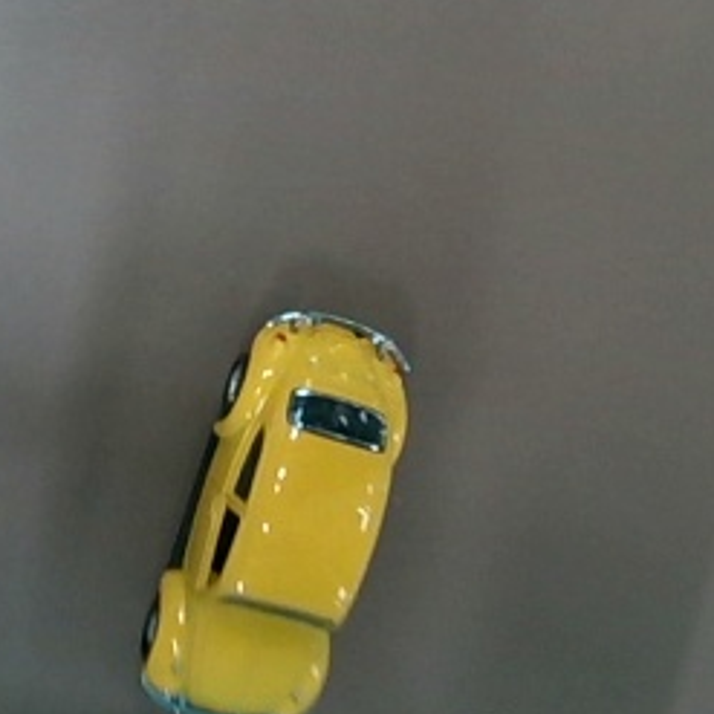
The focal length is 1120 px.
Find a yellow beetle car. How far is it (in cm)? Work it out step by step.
Pixel: (287, 507)
Opposite edges: (192, 493), (372, 554)
Apparent span = √((372 − 192)² + (554 − 493)²) = 190 px
Real span ≈ 4.7 cm
Depth = focal length × real span / apparent span = 1120 × 4.7 / 190 = 27.7 cm
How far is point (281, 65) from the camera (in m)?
0.290
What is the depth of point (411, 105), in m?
0.297
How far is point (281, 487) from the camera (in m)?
0.262
